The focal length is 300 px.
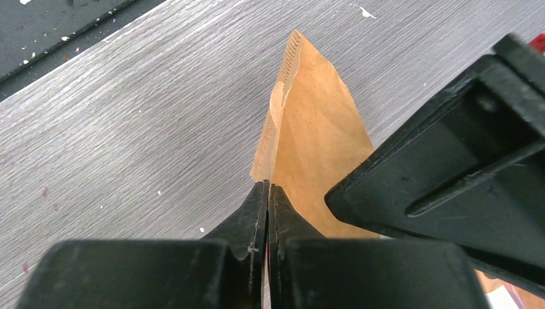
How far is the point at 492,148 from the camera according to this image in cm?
8.4

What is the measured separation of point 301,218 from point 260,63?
0.211m

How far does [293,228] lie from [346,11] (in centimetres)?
27.1

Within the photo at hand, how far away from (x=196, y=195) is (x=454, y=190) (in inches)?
9.60

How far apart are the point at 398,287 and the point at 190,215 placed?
29.0 centimetres

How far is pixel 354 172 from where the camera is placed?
11.9 centimetres

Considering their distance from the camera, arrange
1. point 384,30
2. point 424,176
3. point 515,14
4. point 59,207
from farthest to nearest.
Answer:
1. point 515,14
2. point 384,30
3. point 59,207
4. point 424,176

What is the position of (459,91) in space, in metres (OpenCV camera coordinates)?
(0.050, -0.017, 0.079)

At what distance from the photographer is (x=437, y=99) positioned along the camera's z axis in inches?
3.27

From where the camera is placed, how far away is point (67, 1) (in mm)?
207

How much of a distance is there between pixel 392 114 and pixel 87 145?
1.061ft

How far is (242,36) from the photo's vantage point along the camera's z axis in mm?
263

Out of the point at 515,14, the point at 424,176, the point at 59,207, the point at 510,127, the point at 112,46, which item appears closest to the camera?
the point at 510,127

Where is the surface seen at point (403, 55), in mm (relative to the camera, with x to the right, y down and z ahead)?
(150, -114, 340)

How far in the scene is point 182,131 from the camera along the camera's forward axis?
0.270m

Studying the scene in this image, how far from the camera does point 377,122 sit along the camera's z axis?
0.357 metres

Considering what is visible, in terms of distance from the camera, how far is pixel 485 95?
0.252 ft

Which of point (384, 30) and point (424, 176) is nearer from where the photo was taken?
point (424, 176)

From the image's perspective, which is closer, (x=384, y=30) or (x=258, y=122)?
(x=258, y=122)

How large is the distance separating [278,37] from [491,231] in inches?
9.29

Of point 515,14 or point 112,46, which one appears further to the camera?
point 515,14

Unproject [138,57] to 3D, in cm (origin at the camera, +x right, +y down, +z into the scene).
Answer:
(-10.6, -7.7, 23.7)

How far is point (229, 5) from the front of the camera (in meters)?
0.251
